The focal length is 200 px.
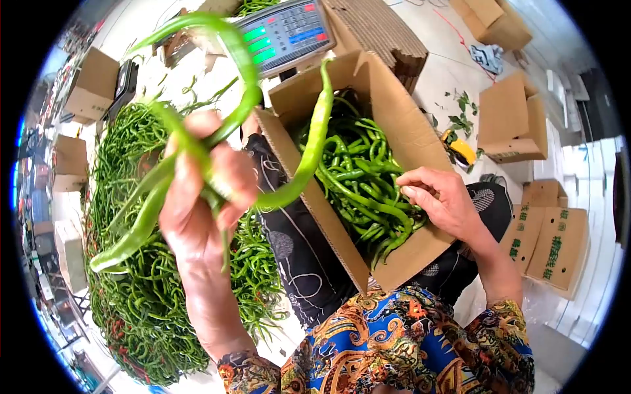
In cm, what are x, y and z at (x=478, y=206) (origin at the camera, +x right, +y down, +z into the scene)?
(29.5, 1.3, 29.4)

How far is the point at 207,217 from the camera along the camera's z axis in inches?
5.71

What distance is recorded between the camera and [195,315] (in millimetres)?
206

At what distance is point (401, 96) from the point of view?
27.8cm

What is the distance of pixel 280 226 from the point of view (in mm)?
320

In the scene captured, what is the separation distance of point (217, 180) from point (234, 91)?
740mm

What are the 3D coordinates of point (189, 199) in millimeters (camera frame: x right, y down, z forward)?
(-85, 0, 110)

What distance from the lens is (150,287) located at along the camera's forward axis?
17.13 inches

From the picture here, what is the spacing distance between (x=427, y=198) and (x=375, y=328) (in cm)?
22.4

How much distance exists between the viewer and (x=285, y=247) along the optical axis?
0.320 meters

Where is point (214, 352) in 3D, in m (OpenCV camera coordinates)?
(-0.166, 0.240, 0.211)

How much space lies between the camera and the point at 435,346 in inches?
7.12

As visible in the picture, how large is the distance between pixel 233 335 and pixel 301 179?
0.244 m

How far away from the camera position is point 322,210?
34.9 cm

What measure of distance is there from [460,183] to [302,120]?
327mm

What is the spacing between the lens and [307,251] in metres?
0.334
